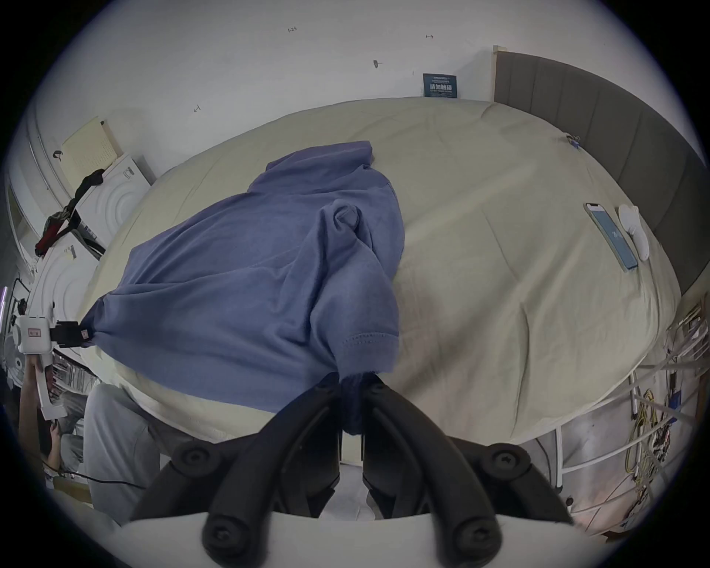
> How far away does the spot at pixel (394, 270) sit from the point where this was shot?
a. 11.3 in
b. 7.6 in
b.
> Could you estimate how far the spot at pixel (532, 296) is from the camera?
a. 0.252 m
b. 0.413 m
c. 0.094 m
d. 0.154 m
d.
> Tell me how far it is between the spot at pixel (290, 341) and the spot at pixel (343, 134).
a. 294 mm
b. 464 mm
b.
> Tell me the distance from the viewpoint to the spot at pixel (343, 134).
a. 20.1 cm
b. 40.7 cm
b.
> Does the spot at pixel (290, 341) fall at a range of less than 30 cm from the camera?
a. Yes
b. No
a.
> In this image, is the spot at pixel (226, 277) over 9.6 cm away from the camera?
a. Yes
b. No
a.
